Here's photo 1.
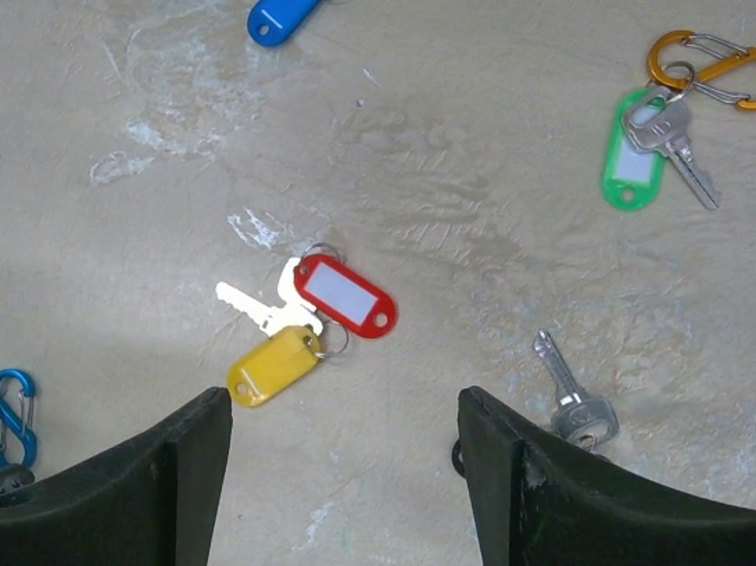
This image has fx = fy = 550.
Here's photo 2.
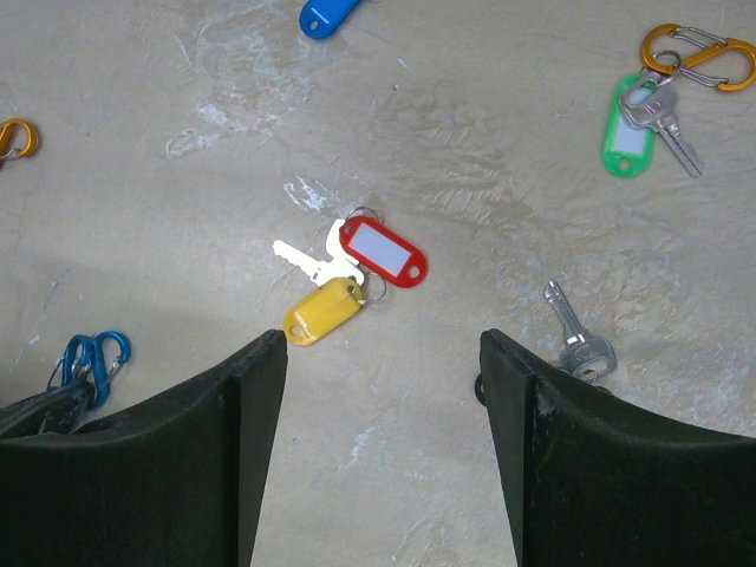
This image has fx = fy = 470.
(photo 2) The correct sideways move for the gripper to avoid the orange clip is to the right.
